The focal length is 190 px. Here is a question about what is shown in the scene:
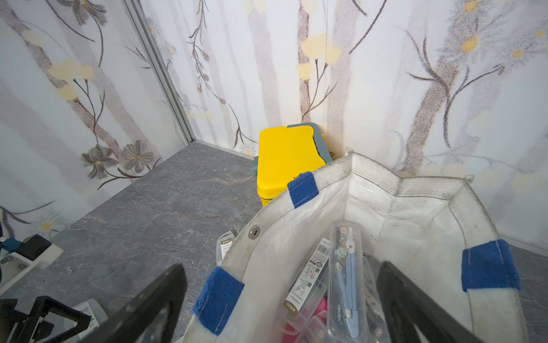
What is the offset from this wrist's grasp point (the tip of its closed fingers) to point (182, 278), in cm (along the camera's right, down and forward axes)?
(-4.9, 0.2, 0.2)

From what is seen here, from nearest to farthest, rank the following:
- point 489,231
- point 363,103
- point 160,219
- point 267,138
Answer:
point 489,231 < point 363,103 < point 267,138 < point 160,219

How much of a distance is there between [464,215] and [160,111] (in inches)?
34.61

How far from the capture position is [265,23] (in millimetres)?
447

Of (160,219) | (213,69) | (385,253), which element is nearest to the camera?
(385,253)

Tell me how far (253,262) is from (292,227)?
64 millimetres

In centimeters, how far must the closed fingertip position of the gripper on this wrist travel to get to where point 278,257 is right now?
15.5

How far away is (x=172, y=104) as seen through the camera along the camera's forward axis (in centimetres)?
76.5

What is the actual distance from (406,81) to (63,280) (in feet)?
2.74

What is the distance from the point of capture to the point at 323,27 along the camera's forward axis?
0.39 meters

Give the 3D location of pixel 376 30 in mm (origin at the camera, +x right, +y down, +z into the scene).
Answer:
(180, -231, 353)

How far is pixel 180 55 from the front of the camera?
0.63m

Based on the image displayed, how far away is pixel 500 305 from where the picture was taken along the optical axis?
13.8 centimetres

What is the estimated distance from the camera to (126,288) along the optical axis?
40.8cm

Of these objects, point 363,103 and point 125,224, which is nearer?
point 363,103

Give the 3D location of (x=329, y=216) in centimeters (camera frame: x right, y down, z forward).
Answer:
(8.1, 7.2, 30.0)

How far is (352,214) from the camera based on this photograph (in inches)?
12.45

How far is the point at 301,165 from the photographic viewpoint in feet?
1.33

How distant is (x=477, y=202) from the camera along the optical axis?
18.7 centimetres

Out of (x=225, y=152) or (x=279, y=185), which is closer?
(x=279, y=185)

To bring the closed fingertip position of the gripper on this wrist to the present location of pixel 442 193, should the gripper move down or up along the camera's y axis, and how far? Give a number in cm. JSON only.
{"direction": "up", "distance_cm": 2.2}

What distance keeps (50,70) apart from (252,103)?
524 mm

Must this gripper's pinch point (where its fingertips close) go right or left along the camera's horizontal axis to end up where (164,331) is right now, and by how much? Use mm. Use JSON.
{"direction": "left", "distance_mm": 50}

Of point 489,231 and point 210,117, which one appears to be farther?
point 210,117

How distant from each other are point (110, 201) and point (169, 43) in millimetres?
516

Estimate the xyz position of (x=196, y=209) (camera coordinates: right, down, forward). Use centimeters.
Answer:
(-23.5, 11.4, 55.6)

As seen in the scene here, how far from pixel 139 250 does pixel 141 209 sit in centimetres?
14.8
